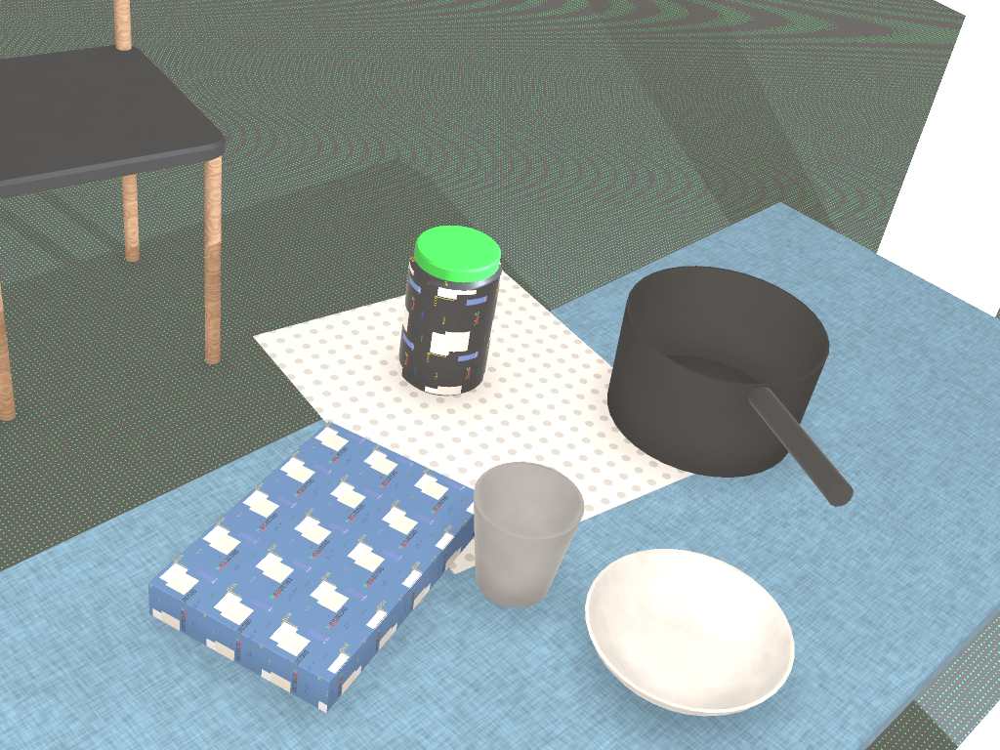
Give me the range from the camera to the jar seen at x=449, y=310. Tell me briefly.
Roughly 1.19 metres from the viewpoint.
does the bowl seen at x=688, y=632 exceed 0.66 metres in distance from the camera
yes
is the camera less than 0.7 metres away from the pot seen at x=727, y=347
no
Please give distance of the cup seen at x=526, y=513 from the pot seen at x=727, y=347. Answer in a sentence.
That's roughly 0.38 metres.
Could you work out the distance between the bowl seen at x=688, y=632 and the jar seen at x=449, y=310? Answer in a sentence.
My estimate is 0.37 metres.
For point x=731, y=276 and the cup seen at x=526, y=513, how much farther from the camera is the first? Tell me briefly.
By about 0.23 metres.
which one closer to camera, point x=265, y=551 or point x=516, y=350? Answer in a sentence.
Pretty sure it's point x=265, y=551.
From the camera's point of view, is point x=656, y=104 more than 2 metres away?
yes
